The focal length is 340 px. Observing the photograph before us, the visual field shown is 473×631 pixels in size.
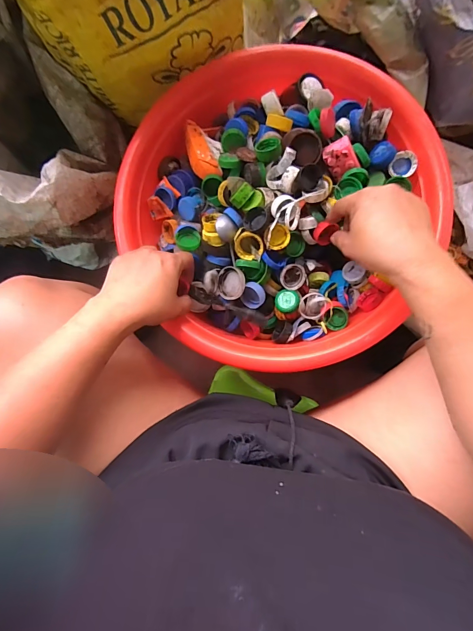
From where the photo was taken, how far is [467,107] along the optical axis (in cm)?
51.5

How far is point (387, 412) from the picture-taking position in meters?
0.374

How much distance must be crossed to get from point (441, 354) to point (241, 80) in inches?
15.84

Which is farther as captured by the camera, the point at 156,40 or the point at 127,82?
the point at 127,82

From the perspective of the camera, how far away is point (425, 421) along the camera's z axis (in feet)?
1.111

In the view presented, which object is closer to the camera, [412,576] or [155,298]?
[412,576]

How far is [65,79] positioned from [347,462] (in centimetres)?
61.9

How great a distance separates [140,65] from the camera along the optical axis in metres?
0.431

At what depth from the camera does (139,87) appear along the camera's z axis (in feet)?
1.519

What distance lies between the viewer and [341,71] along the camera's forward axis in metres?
0.408

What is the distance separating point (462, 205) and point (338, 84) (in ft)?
1.026

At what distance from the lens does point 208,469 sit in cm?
23.0

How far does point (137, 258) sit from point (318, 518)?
0.283 metres

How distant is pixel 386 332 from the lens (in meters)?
0.373

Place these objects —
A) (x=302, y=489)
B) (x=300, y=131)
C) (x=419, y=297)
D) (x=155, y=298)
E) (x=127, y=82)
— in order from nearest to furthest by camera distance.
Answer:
(x=302, y=489)
(x=419, y=297)
(x=155, y=298)
(x=300, y=131)
(x=127, y=82)

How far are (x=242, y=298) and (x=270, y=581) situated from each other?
0.985 ft

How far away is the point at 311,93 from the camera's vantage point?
0.412 m

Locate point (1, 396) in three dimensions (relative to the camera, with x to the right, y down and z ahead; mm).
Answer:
(-194, 67, 277)

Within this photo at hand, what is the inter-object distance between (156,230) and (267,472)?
35.1 centimetres

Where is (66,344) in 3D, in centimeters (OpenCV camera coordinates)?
(-14.9, 2.6, 29.3)

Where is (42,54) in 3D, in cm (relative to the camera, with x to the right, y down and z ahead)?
(-27.4, -36.8, 47.2)

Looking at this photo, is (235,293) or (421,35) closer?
(235,293)

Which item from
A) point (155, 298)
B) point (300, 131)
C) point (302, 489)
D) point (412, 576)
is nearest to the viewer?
point (412, 576)
